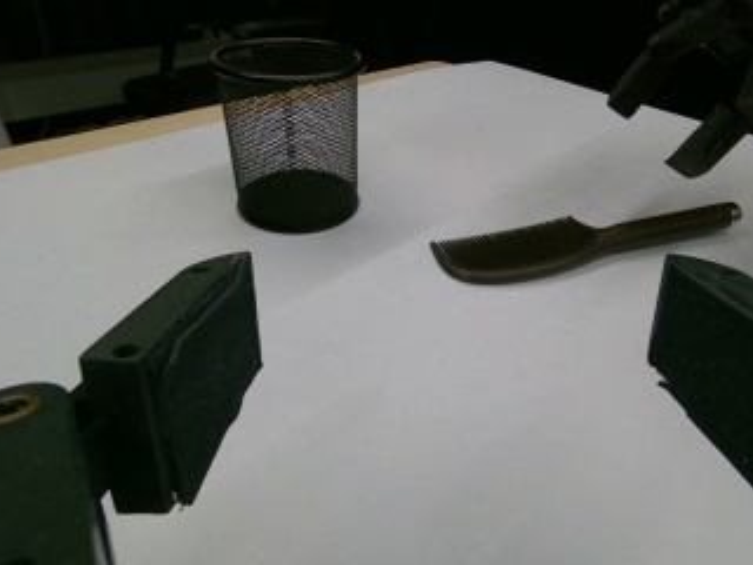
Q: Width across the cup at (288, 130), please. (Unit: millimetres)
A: 75mm
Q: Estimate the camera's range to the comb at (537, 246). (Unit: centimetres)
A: 32.8cm
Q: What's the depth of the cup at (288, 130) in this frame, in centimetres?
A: 29.0cm
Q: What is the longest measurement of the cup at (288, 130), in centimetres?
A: 12.5cm
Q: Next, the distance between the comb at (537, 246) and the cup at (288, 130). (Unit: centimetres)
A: 16.7cm
